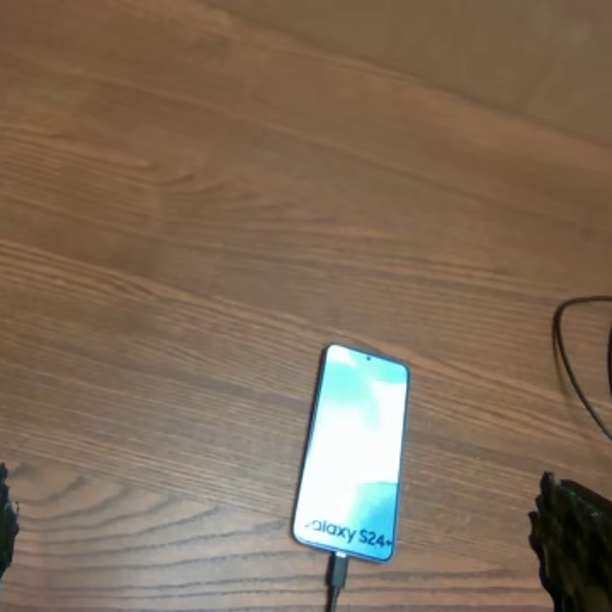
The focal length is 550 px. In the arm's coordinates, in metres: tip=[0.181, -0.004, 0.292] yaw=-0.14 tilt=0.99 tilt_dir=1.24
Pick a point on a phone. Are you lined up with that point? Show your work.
Phone: at (351, 476)
Where the gripper would land, going straight down: (141, 580)
Offset right in the image ≈ 0.143 m
Offset up in the image ≈ 0.073 m
Image right, in the arm's axes = (cos(yaw), sin(yaw)) = (cos(-0.14), sin(-0.14)) = (0.990, -0.140)
Image up, in the arm's axes = (-sin(yaw), cos(yaw)) = (0.140, 0.990)
Move = offset right × image right + offset up × image up = 0.143 × (0.990, -0.140) + 0.073 × (0.140, 0.990) = (0.152, 0.052) m
Goal = tip + move = (0.181, -0.004) + (0.152, 0.052) = (0.333, 0.048) m
Length of the move = √(0.152² + 0.052²) = 0.161 m
Lined up (within 0.02 m)? 0.161 ≥ 0.02, so no
